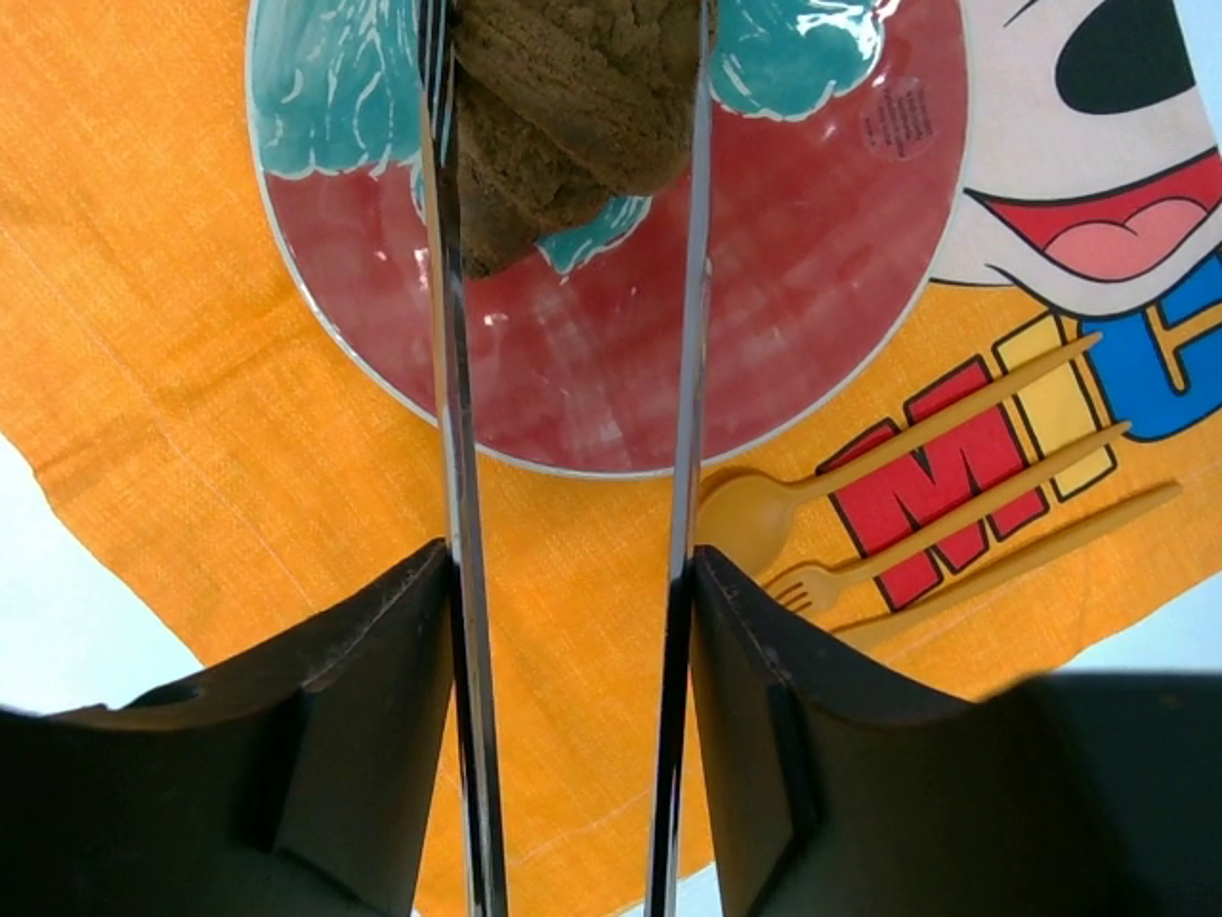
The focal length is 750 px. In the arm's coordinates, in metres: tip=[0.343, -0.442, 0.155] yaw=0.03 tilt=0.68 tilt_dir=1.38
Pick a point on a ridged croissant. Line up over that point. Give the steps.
Ridged croissant: at (575, 86)
Where the gripper would land: (536, 454)
Offset right in the image ~ 0.008 m
Offset up in the image ~ 0.102 m
Image right, in the arm's axes = (cos(yaw), sin(yaw)) = (cos(0.03), sin(0.03)) = (1.000, 0.030)
Image up, in the arm's axes = (-sin(yaw), cos(yaw)) = (-0.030, 1.000)
Move = offset right * image right + offset up * image up = 0.008 * (1.000, 0.030) + 0.102 * (-0.030, 1.000) = (0.005, 0.102) m
Goal = tip + move = (0.343, -0.442) + (0.005, 0.102) = (0.348, -0.340) m
Length of the move = sqrt(0.005**2 + 0.102**2) = 0.102 m
Lined up to begin with (within 0.02 m)? 0.102 >= 0.02, so no
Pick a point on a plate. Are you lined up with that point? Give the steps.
Plate: at (842, 96)
Where the gripper would land: (536, 454)
Offset right in the image ~ 0.099 m
Offset up in the image ~ 0.113 m
Image right, in the arm's axes = (cos(yaw), sin(yaw)) = (cos(0.03), sin(0.03)) = (1.000, 0.030)
Image up, in the arm's axes = (-sin(yaw), cos(yaw)) = (-0.030, 1.000)
Move = offset right * image right + offset up * image up = 0.099 * (1.000, 0.030) + 0.113 * (-0.030, 1.000) = (0.096, 0.116) m
Goal = tip + move = (0.343, -0.442) + (0.096, 0.116) = (0.439, -0.326) m
Length of the move = sqrt(0.096**2 + 0.116**2) = 0.151 m
Lined up (within 0.02 m)? 0.151 >= 0.02, so no
